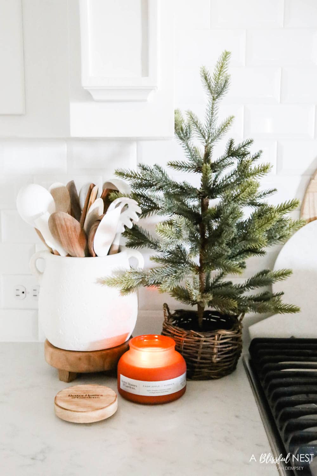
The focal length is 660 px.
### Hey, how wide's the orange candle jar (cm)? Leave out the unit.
12

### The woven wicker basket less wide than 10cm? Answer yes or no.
No.

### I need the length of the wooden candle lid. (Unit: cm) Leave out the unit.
11

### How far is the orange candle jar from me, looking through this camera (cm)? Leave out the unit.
117

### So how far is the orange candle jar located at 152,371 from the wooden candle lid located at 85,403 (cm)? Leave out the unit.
13

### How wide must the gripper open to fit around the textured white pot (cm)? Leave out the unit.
23

